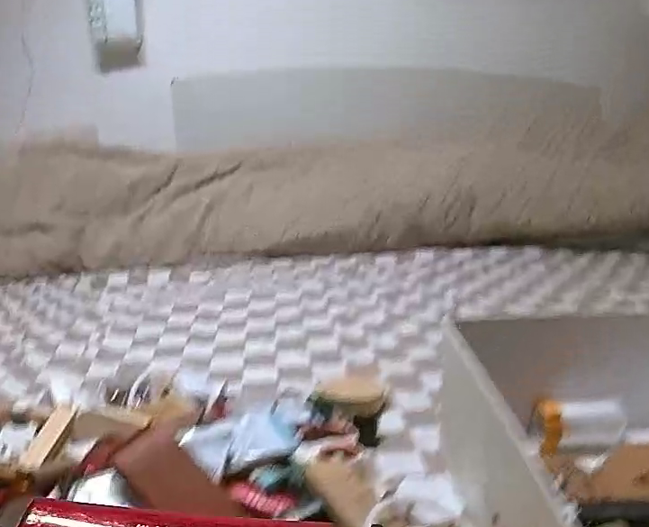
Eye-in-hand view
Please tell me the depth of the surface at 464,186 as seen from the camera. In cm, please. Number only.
109.3
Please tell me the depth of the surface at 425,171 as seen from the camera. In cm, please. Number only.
112.0
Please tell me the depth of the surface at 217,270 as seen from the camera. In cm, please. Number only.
100.0
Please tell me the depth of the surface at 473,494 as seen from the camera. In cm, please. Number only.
34.3
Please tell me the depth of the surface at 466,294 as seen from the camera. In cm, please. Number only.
83.9
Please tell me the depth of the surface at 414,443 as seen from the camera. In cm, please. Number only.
45.9
